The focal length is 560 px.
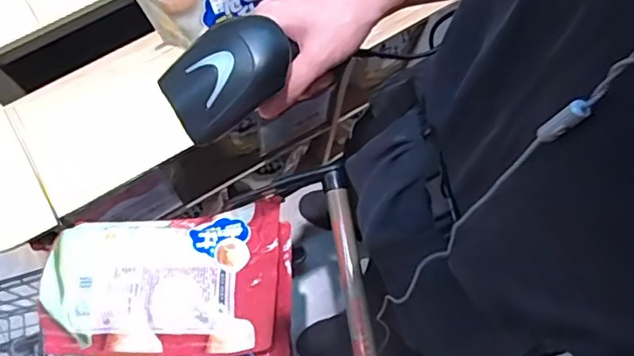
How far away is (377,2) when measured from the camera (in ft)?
1.408

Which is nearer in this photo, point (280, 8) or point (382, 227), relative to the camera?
point (280, 8)

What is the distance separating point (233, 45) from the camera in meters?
0.397

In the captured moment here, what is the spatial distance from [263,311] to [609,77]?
0.474 meters

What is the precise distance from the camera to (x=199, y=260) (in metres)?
0.654

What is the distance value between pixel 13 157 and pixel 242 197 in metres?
0.518

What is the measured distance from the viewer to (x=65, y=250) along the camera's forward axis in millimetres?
659

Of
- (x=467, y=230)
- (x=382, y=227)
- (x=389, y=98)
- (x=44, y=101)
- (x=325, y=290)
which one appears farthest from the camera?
(x=325, y=290)

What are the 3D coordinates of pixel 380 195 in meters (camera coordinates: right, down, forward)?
(0.060, 0.016, 0.536)

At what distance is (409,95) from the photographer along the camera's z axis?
21.94 inches

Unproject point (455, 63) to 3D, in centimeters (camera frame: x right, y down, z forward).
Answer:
(10.0, -8.3, 40.4)

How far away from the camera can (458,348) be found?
0.524 metres

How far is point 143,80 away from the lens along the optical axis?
0.898 m

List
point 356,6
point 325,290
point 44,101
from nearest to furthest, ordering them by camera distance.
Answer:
point 356,6 → point 44,101 → point 325,290

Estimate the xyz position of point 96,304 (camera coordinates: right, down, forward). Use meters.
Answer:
(-0.249, 0.143, 0.627)

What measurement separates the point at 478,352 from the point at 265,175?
0.812m

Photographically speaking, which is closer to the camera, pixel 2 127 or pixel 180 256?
pixel 180 256

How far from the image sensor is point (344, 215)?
660mm

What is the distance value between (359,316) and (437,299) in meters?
0.165

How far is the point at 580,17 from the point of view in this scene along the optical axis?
0.840ft

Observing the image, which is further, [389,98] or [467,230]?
[389,98]

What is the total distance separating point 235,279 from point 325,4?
34.9 cm

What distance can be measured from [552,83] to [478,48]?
9.9 centimetres
